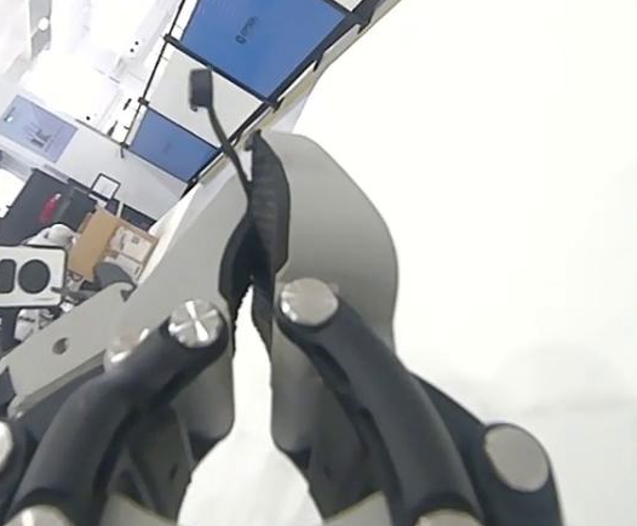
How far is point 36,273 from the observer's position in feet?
1.018

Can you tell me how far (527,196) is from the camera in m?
0.264

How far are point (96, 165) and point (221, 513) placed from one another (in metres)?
5.751

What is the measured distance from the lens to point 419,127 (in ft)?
1.313

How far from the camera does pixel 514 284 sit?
24.6 centimetres

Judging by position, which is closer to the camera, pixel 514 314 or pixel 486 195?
pixel 514 314

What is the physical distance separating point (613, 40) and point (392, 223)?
0.160 metres

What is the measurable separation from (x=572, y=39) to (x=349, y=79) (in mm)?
361

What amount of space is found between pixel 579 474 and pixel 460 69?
0.285 metres

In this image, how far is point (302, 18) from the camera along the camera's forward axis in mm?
3300

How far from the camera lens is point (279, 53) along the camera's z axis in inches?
144.69

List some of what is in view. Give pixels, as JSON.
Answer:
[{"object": "black zip tie", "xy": [202, 89]}]

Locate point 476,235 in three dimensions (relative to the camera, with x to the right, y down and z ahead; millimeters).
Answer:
(80, -18, 284)

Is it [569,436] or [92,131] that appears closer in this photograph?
[569,436]

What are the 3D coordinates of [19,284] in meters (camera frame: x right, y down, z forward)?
(-0.172, 0.010, 0.305)

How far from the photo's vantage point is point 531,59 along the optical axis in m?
0.314

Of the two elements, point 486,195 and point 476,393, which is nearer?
point 476,393

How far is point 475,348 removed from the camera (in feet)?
0.813
